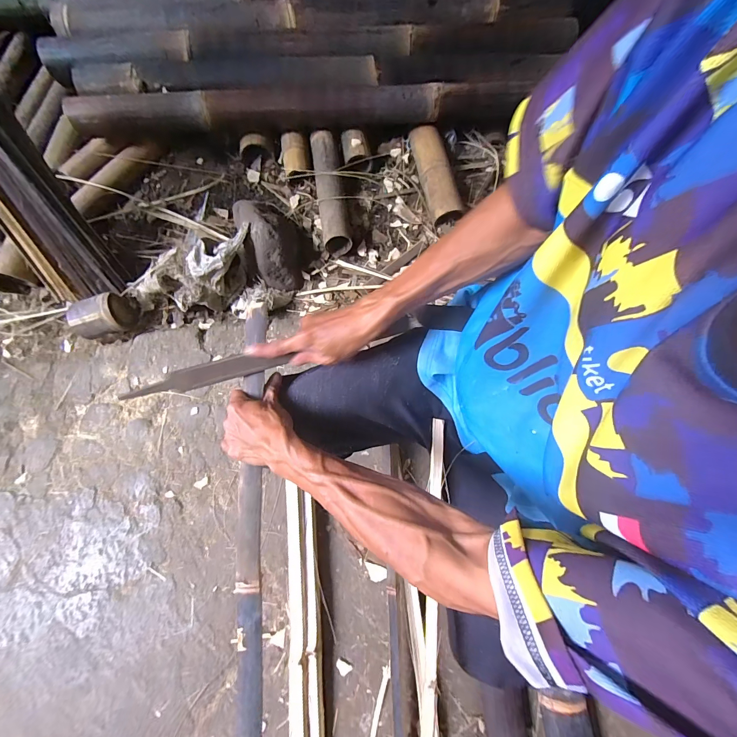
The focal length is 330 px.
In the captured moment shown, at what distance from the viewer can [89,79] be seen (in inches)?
27.34

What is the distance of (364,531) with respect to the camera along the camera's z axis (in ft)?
0.913

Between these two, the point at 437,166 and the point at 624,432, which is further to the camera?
the point at 437,166

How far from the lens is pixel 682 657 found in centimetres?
14.1

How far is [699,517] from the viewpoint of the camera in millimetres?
148

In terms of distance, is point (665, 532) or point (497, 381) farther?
point (497, 381)

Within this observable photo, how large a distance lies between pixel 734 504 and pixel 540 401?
178mm

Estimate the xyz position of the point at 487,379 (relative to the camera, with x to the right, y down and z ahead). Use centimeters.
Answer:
(11.6, 1.0, 32.5)

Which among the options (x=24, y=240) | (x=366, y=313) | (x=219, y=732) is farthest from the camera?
(x=24, y=240)

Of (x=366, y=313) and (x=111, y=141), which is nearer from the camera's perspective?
(x=366, y=313)

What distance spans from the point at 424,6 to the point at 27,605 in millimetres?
1470

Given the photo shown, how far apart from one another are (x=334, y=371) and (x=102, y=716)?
2.305 feet

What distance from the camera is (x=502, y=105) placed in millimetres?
758

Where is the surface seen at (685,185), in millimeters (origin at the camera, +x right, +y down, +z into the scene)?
(143, -83, 150)

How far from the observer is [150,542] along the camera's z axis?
24.34 inches

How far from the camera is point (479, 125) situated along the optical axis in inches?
31.56

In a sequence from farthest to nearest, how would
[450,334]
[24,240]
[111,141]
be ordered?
[111,141] > [24,240] > [450,334]

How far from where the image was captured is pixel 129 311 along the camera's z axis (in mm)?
750

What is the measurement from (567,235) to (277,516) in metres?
0.620

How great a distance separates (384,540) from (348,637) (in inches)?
17.63

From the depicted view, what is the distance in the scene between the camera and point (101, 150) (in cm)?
74.5

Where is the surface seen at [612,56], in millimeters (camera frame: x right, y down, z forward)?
(135, -172, 183)

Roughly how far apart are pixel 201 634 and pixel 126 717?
156 mm
